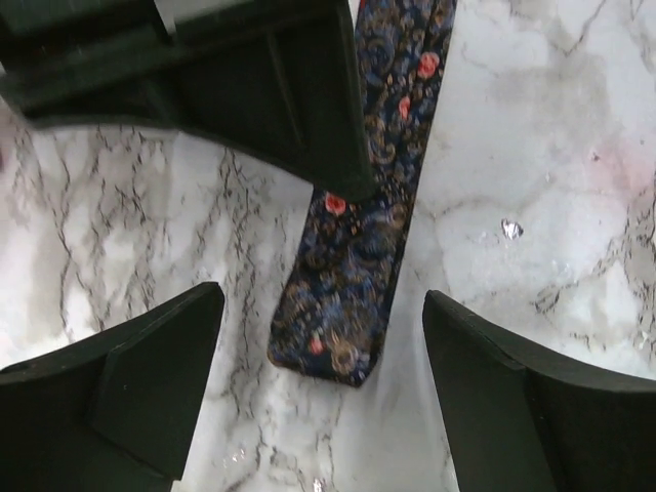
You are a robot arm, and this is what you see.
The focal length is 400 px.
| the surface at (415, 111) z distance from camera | 0.180 meters |
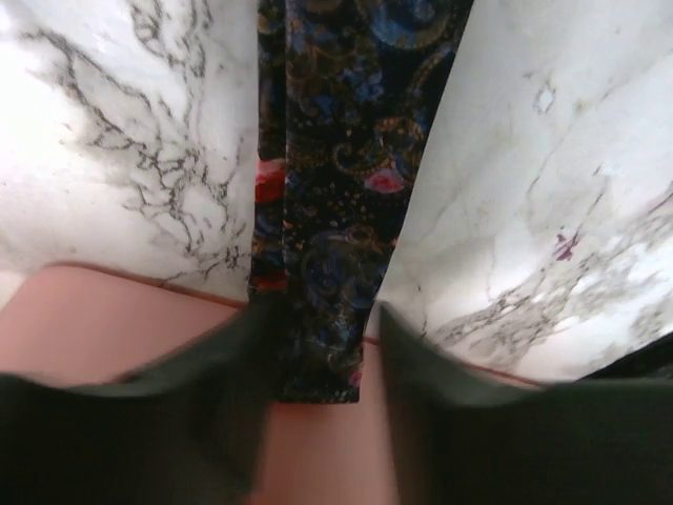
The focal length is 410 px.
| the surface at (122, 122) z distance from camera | 0.106 meters |
